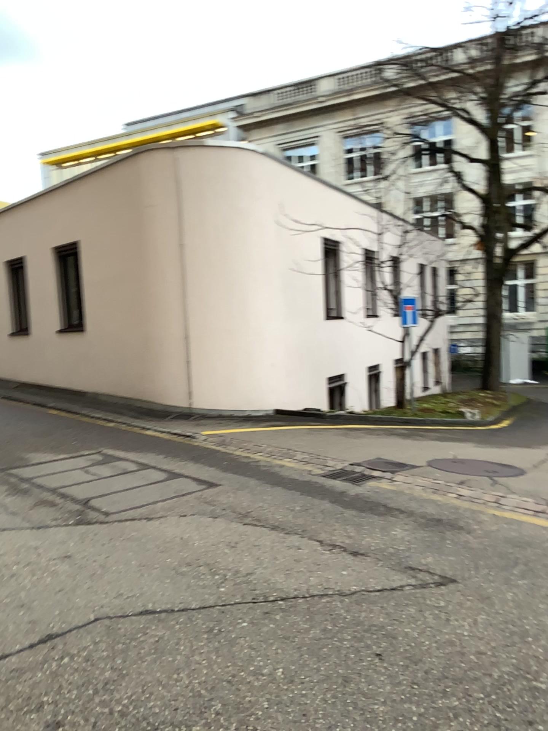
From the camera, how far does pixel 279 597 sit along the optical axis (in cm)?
340

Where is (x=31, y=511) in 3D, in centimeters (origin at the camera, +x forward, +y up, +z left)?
(499, -127, 199)

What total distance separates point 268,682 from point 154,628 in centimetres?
73

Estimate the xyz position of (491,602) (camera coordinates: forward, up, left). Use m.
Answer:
(3.27, -1.33, -1.18)

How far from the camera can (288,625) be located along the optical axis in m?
3.07

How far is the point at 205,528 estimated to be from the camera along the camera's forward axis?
455 centimetres

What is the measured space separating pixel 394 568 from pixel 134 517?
2.16 m

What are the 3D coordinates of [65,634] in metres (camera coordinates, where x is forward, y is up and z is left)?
(2.99, -1.37, 1.02)

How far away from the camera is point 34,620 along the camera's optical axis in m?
3.14

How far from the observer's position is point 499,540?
4250mm

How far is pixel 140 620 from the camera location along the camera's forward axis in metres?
3.13

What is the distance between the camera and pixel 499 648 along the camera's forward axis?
283 centimetres

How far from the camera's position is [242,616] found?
3.17 meters

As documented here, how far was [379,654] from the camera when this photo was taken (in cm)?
280
